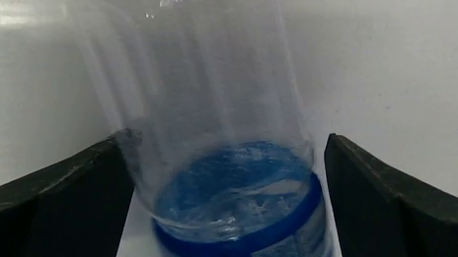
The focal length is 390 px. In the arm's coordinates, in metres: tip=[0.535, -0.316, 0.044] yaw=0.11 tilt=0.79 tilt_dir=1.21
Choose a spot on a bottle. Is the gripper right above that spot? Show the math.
Bottle: pixel (173, 4)
Where the gripper would land: (231, 140)
Gap right in the picture ≈ -0.017 m
Gap up in the picture ≈ 0.052 m
Picture right, in the arm's axes = (cos(yaw), sin(yaw)) = (cos(0.11), sin(0.11)) = (0.994, 0.110)
Picture up, in the arm's axes = (-sin(yaw), cos(yaw)) = (-0.110, 0.994)
Move = gap right · picture right + gap up · picture up = -0.017 · (0.994, 0.110) + 0.052 · (-0.110, 0.994) = (-0.023, 0.050) m
Target = tip + move = (0.535, -0.316) + (-0.023, 0.050) = (0.512, -0.266) m
Distance to move = √((-0.023)² + 0.050²) = 0.055 m
Lined up (within 0.02 m)? 0.055 ≥ 0.02, so no
